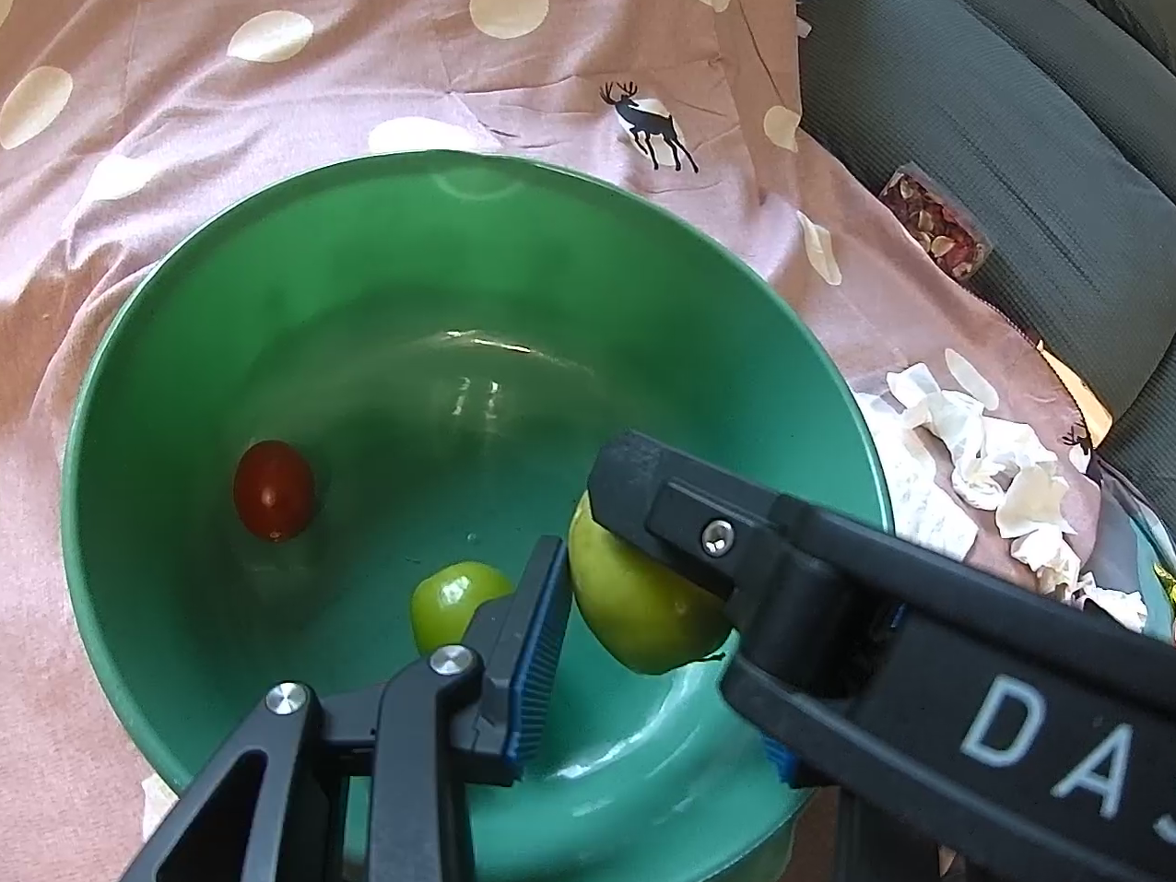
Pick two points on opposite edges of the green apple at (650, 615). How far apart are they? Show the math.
True size ≈ 3.4 cm
Edge pixels: (568, 550), (704, 658)
Size in the image = sqrt((704 - 568)^2 + (658 - 550)^2) = 174 px
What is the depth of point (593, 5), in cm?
37.8
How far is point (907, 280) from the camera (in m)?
0.494
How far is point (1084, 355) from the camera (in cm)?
45.7
